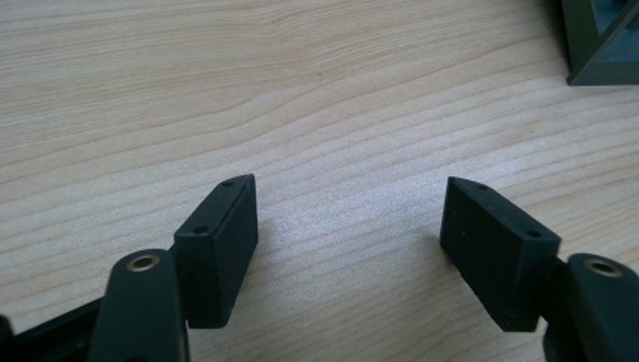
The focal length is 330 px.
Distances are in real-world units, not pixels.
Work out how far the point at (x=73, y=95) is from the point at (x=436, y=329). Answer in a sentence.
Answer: The Euclidean distance from the point at (x=73, y=95) to the point at (x=436, y=329) measures 16.9 cm.
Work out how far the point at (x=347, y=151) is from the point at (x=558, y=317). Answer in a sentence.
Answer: The Euclidean distance from the point at (x=347, y=151) to the point at (x=558, y=317) measures 8.5 cm.
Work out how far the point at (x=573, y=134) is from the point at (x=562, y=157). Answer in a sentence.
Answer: The Euclidean distance from the point at (x=573, y=134) to the point at (x=562, y=157) measures 1.4 cm.
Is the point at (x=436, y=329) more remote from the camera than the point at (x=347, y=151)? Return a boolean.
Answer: False
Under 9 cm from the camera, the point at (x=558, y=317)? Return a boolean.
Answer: True
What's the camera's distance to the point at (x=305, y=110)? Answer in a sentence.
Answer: The distance from the camera to the point at (x=305, y=110) is 13.9 cm.
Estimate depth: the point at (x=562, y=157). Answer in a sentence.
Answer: From the viewpoint of this photo, the point at (x=562, y=157) is 13.0 cm away.
